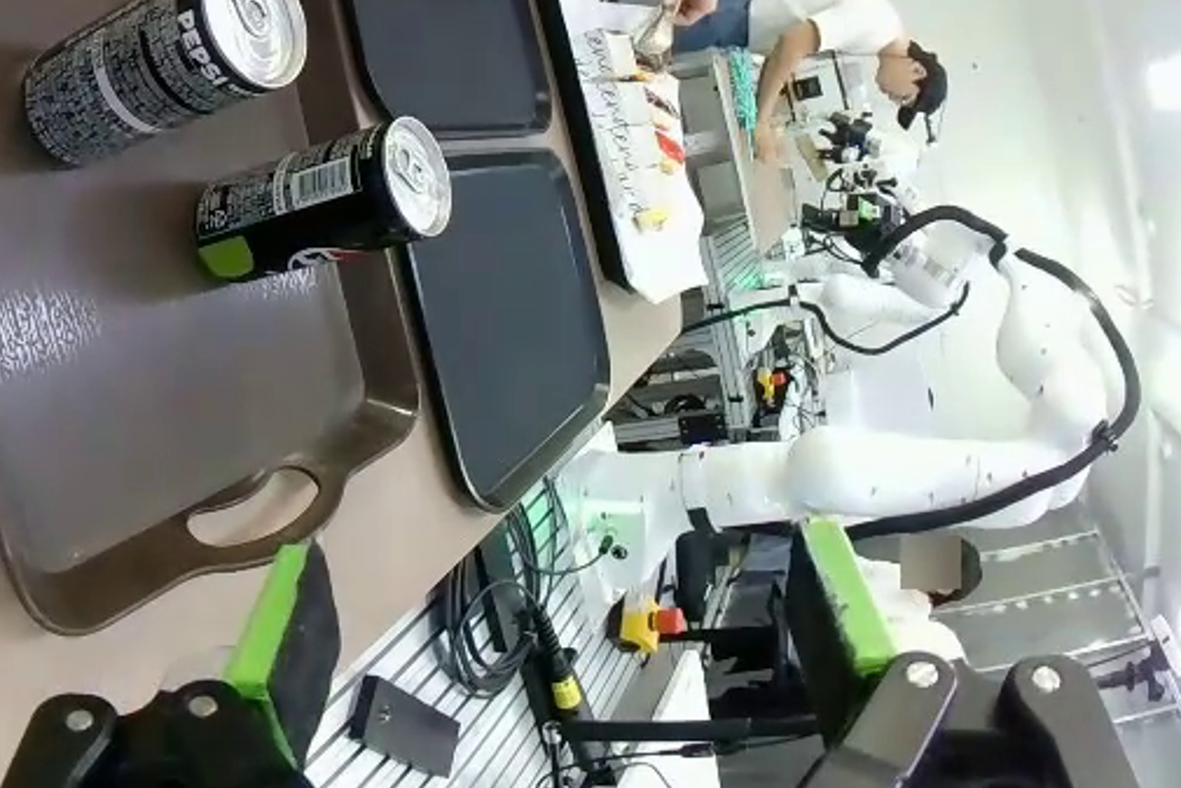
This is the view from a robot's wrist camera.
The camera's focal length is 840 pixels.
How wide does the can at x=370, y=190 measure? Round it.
around 5 cm
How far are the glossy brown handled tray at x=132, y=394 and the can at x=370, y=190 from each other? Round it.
around 13 cm
